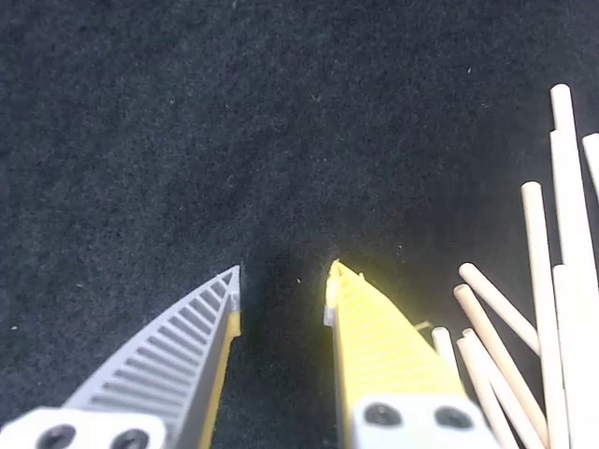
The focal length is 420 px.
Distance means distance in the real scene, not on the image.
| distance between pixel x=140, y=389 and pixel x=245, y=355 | 0.057 meters |
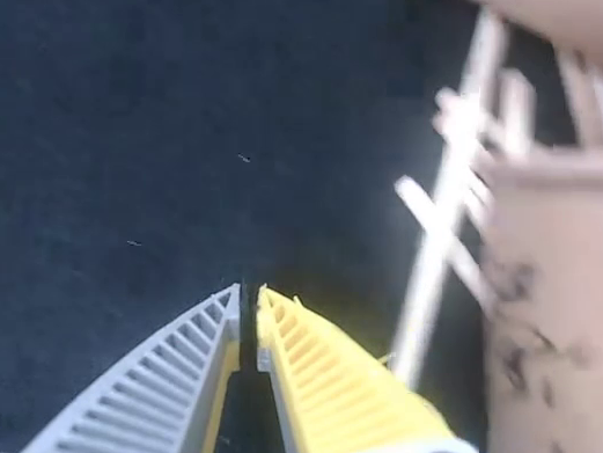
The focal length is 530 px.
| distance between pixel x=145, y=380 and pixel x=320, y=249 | 0.069 meters |
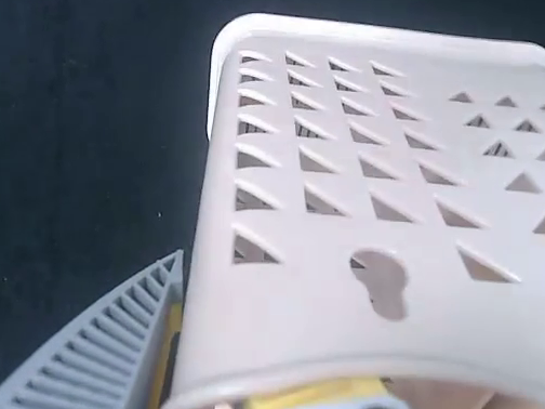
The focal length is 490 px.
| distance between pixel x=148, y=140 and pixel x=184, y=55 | 0.044 meters |
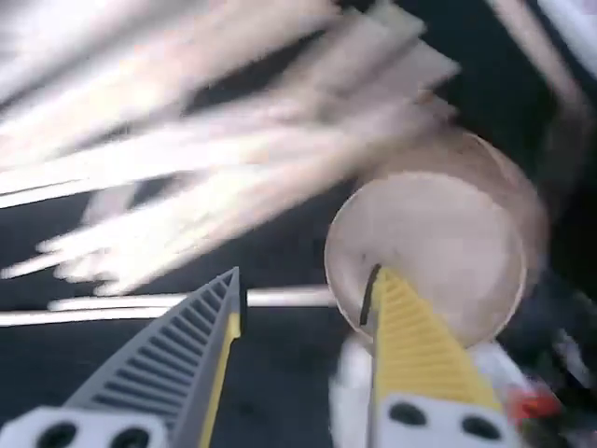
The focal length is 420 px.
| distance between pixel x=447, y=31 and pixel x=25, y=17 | 0.194 meters |
